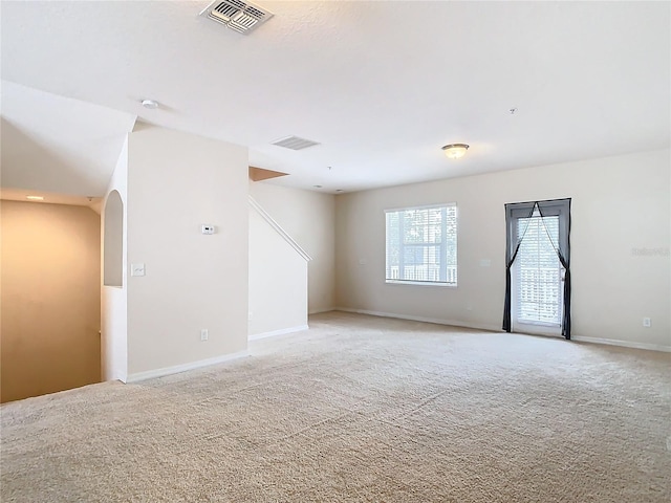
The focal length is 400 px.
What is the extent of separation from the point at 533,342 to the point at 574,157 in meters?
2.69

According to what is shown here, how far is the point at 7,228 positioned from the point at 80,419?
368cm

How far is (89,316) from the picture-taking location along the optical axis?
5.98m

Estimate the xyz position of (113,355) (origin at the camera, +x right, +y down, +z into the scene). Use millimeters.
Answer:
(-2546, 1198, 4602)

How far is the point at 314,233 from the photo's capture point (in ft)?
28.8

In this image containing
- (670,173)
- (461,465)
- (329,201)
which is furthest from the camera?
(329,201)

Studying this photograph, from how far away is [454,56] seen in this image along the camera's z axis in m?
2.73

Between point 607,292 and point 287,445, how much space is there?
5.19 m

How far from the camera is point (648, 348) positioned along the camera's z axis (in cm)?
534

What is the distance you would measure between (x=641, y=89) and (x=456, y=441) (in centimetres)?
321

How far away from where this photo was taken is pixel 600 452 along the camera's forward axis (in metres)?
2.57

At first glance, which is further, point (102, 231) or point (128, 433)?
point (102, 231)

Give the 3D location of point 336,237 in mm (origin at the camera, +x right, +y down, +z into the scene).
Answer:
(12, -324, 9188)

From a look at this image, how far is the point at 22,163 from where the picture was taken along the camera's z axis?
410 cm

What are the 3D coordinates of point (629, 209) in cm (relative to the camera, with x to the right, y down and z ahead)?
(404, -58, 550)

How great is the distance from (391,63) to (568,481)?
2.84 meters

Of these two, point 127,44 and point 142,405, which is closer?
point 127,44

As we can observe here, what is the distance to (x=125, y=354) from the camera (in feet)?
13.4

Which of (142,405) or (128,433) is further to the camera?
(142,405)

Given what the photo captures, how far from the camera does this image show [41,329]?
18.7ft

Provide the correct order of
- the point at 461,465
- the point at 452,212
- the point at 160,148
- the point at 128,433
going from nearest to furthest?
the point at 461,465, the point at 128,433, the point at 160,148, the point at 452,212

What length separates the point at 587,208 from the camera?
584 cm

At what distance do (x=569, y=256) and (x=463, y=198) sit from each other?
6.38 feet
